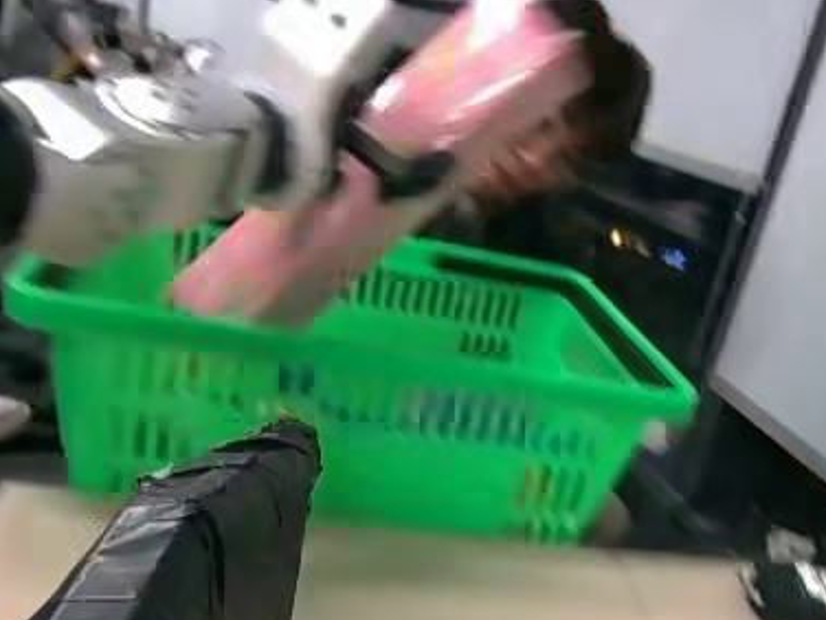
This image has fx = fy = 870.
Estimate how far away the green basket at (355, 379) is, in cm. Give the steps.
Physical size ≈ 38.8 cm
Edge pixels: (53, 352), (690, 409)
Size in the image = sqrt((690 - 53)^2 + (409 - 352)^2) = 640 px
Depth = focal length * physical size / size in the image = 870 * 38.8 / 640 = 52.7 cm
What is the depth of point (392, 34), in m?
0.423
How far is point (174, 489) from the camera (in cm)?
7.6
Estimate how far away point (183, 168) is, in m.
0.343
